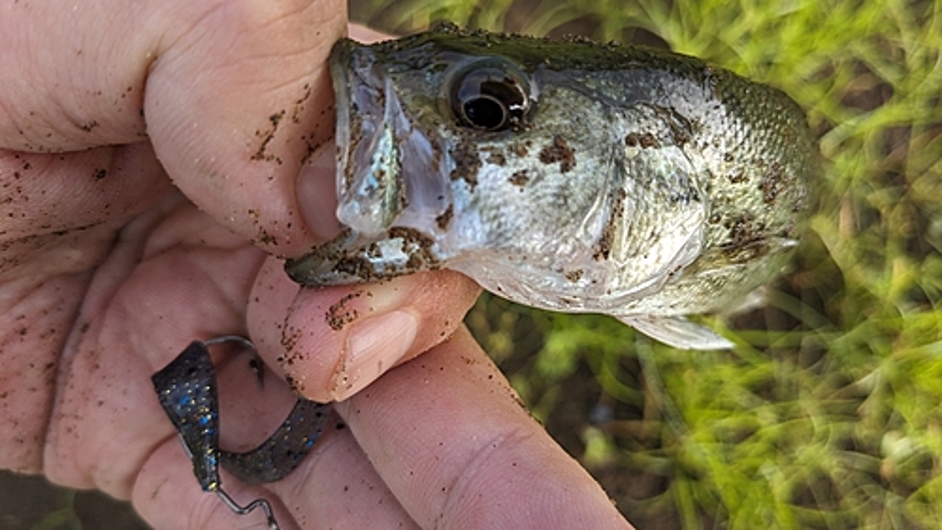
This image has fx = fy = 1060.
From the lens, the fish is about 5.8 inches away.
Seen from the camera, the black soft plastic lure lies at a depth of 7.6 inches.
Going straight from the surface at [181, 144] to the black soft plastic lure at [204, 419] covers 2.5 inches.
In camera coordinates, the surface at [181, 144] has a depth of 5.8 inches.
